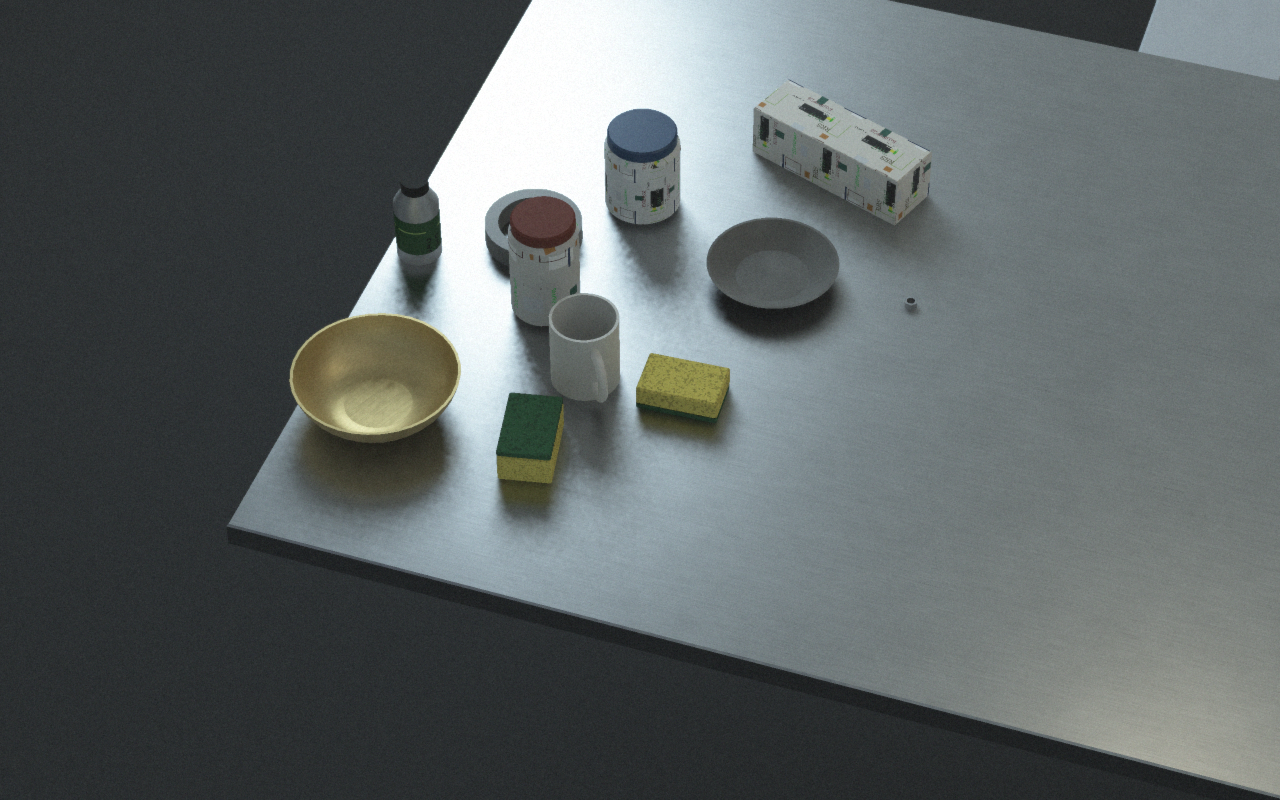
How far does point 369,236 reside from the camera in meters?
4.66

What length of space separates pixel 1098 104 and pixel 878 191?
0.32 meters

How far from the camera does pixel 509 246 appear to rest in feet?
10.51

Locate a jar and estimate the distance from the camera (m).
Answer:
(642, 166), 3.302 m

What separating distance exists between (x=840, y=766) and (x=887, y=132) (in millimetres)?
961

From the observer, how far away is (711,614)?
9.778 feet

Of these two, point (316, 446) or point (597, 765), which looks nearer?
point (316, 446)

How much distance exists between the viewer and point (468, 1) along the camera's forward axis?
16.583ft

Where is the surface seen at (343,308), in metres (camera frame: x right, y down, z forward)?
(-0.435, -0.134, 4.554)

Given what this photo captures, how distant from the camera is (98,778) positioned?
395.5 centimetres

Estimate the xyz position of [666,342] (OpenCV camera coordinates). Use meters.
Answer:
(0.028, -0.060, 3.240)

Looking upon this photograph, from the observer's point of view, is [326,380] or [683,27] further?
[683,27]

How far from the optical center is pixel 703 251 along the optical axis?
3.34 meters

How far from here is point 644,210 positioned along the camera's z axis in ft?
10.97

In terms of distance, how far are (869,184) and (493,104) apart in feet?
1.49

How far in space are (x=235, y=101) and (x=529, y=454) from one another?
6.416ft

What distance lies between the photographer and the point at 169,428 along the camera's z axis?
4.39m

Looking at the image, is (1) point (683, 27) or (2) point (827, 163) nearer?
(2) point (827, 163)

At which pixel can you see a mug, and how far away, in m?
[584,347], 3.126 m
